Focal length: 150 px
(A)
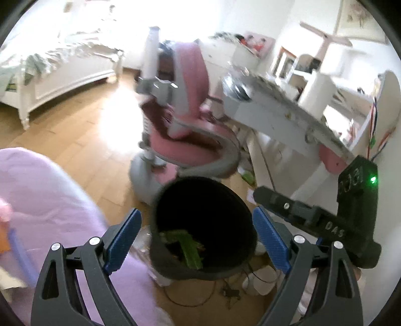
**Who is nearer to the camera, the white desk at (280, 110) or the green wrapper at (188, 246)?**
white desk

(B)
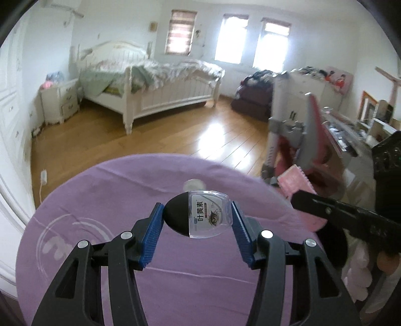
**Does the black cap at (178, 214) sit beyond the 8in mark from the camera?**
no

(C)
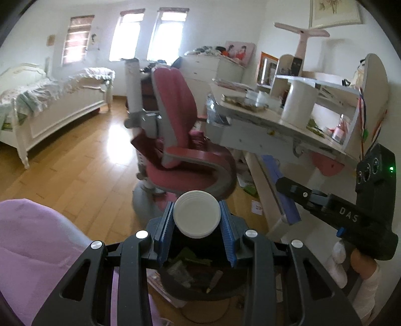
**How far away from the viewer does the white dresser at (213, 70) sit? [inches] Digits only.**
74.7

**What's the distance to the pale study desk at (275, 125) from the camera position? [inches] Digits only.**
10.9

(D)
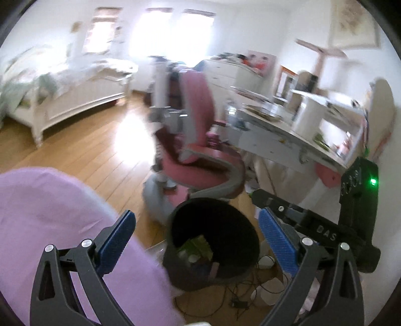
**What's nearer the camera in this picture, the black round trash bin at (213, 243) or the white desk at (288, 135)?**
white desk

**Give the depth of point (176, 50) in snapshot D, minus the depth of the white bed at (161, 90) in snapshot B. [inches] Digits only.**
46.7

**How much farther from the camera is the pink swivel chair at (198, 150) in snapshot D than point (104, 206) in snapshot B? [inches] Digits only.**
12.3

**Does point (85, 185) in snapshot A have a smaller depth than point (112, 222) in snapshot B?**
no

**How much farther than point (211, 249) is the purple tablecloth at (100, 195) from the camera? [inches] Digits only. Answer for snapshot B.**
1.3

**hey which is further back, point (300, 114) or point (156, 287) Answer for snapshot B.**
point (300, 114)

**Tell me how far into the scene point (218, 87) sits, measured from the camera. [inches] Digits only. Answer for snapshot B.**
103.9

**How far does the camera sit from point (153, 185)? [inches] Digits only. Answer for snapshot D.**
37.5

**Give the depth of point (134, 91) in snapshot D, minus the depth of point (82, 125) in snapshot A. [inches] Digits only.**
88.5

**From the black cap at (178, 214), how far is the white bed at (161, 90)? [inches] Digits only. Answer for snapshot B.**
71.6

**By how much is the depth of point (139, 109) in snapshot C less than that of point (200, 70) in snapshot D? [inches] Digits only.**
70.0

